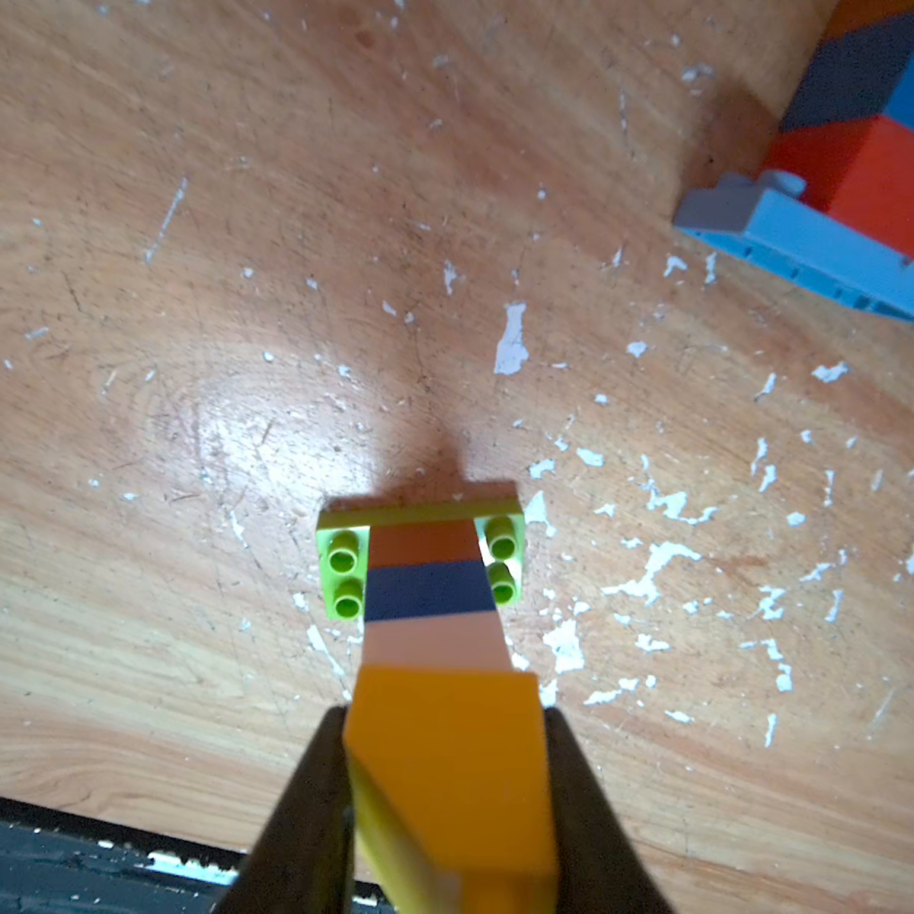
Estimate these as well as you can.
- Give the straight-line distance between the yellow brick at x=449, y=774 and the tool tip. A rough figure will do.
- Estimated at 2 centimeters.
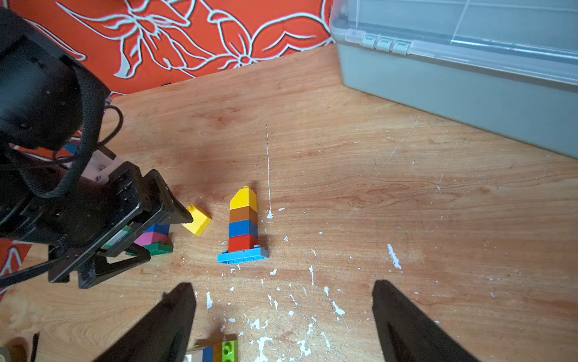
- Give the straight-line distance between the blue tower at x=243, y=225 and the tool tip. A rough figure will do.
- Estimated at 21 centimeters.
